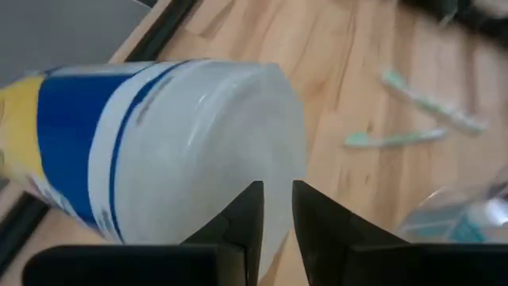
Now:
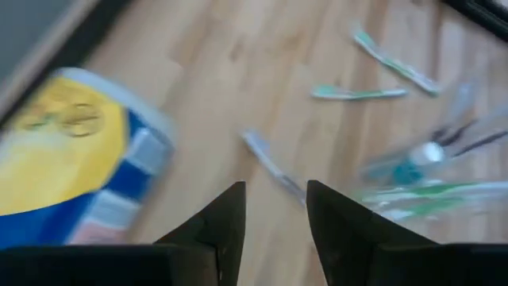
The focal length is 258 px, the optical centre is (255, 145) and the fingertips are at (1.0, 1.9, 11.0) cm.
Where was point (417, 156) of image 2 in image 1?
[477, 215]
